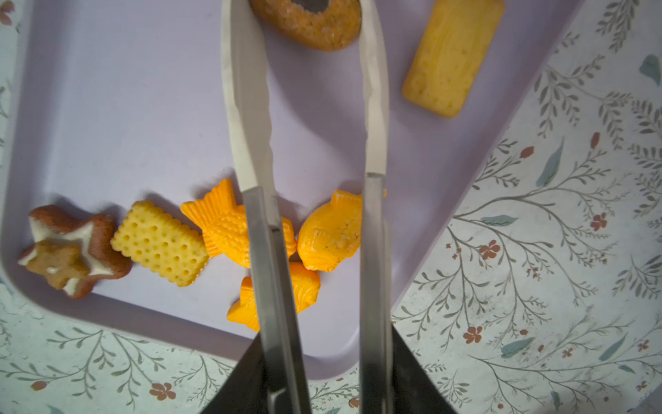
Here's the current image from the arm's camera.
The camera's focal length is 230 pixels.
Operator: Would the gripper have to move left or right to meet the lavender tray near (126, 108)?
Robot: left
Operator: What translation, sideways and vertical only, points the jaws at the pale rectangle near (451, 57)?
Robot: right by 2.5 inches, up by 3.8 inches
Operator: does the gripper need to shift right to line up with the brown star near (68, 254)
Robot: no
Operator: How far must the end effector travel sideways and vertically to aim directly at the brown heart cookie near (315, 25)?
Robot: left by 0.3 inches, up by 4.3 inches
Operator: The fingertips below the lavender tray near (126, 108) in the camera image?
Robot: yes
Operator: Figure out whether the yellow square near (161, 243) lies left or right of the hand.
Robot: left
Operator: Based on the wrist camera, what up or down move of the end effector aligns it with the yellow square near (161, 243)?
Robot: up by 0.4 inches
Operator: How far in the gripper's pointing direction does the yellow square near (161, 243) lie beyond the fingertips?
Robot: about 1.7 inches
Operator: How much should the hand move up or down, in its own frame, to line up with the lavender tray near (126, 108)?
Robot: up by 3.0 inches
